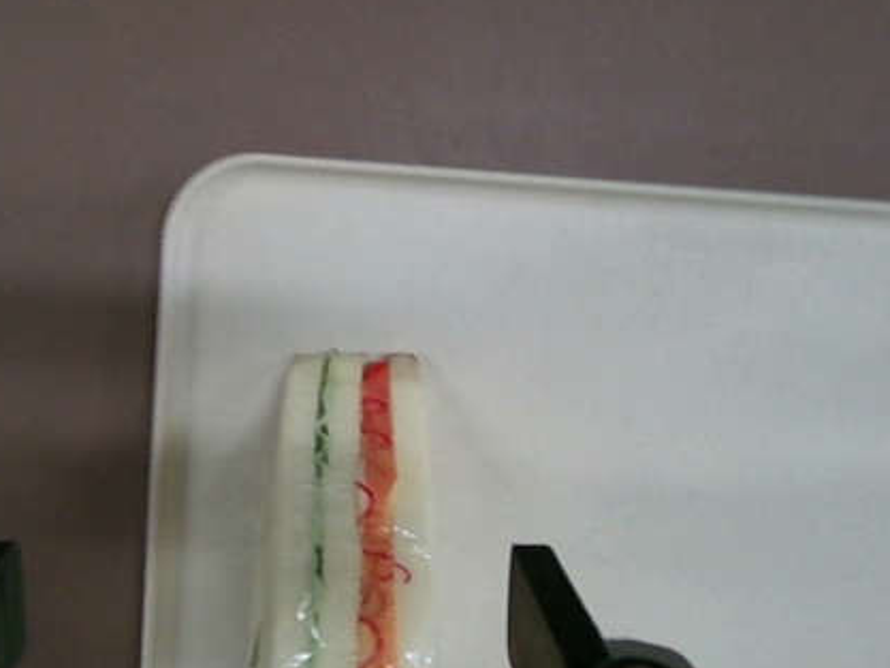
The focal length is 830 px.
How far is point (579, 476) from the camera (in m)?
0.326
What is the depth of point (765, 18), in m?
0.313
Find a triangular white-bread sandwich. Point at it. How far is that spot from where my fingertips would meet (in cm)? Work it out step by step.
Where the fingertips would meet: pixel (273, 556), depth ≈ 16.3 cm
Triangular white-bread sandwich: pixel (355, 568), depth ≈ 23.2 cm
Ahead = object depth − fingertip depth = 23.2 − 16.3 = 6.9 cm
Right of the fingertips ≈ 1.8 cm
Down from the fingertips ≈ 2.6 cm
Total distance = √(ahead² + right² + down²) = √(6.9² + 1.8² + 2.6²) = 7.6 cm
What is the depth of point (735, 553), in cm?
32.9
